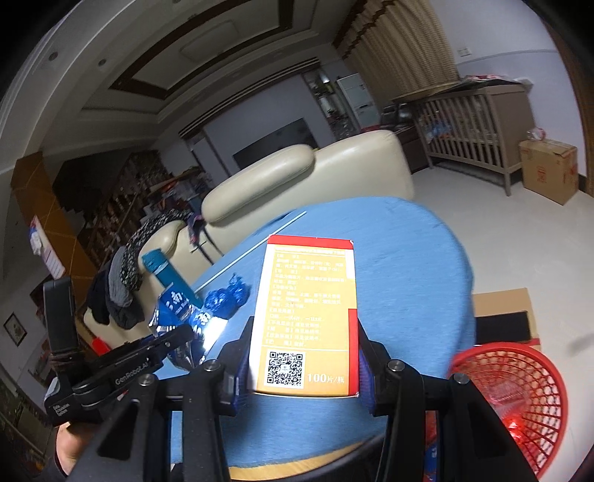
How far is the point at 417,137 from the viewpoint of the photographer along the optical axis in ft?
6.955

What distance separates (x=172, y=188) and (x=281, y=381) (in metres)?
3.700

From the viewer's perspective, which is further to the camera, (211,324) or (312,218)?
(312,218)

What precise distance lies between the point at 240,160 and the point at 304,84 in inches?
84.92

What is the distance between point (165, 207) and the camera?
277.9 centimetres

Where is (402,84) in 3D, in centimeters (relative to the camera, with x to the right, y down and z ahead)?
(151.9, -262.5, 237.8)

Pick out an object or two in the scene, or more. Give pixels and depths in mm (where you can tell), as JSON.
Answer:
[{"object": "flat orange-and-red medicine box", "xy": [308, 308], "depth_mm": 101}, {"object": "red mesh basket", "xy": [520, 389]}]

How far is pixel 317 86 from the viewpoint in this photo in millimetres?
3757

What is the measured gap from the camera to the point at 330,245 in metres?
0.121

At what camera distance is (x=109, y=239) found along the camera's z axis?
89.97 inches

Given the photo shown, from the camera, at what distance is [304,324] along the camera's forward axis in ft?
0.317

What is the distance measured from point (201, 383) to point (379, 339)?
262 millimetres

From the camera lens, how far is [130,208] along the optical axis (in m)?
2.856

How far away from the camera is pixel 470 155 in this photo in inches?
56.44

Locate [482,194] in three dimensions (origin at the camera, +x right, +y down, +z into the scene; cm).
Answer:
(147.9, -54.1, 135.4)

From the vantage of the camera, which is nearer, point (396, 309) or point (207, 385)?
point (207, 385)

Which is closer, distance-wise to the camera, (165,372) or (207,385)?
(207,385)

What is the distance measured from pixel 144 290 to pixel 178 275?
741 mm
